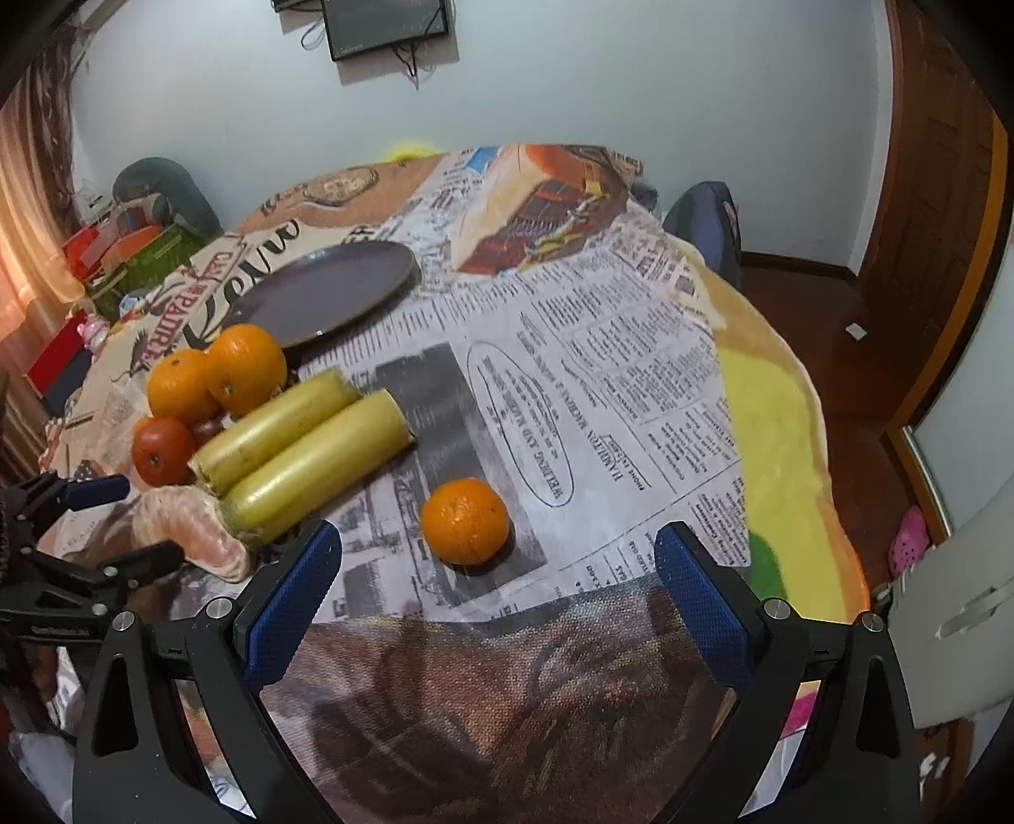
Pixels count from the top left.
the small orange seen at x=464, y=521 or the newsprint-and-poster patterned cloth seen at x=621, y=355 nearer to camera The nearer one is the small orange.
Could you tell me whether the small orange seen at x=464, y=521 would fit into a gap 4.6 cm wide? yep
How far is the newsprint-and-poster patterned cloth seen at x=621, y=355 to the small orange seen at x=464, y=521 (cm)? I'd say 15.3 cm.
